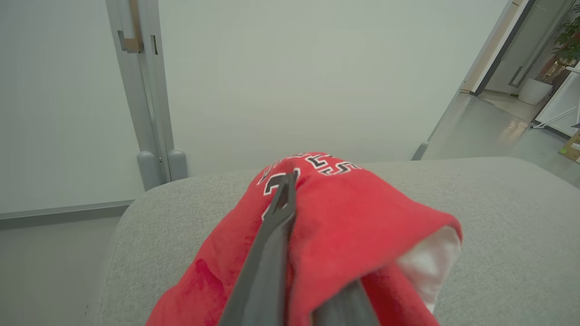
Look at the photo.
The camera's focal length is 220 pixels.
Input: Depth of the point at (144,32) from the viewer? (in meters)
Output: Roughly 0.409 meters.
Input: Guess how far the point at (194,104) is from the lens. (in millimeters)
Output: Roughly 517 millimeters.
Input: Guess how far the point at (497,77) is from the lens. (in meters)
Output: Around 3.160 meters.
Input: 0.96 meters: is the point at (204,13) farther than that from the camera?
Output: No.
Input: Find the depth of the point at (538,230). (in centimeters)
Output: It's about 36.3 centimeters away.
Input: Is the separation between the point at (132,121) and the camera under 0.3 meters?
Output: No.
